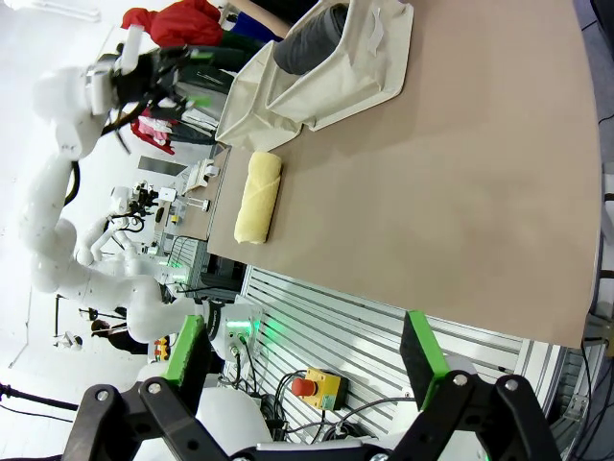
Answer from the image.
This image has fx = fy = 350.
### What is the depth value of point [436, 161] in m? Roughly is fine. Tell me briefly.
The estimated depth of point [436, 161] from the camera is 0.4m.

### Point [360, 436] is less than 1.3m from camera, true? Yes or no?
yes

### How far does point [201, 92] lie from the point of view of this shot in m? Roughly is fine. Tell me briefly.
From the viewpoint of this photo, point [201, 92] is 1.9m away.

### distance from camera to point [217, 29] in m? Roughly is fine. Tell me briefly.
Point [217, 29] sits 2.2m from the camera.

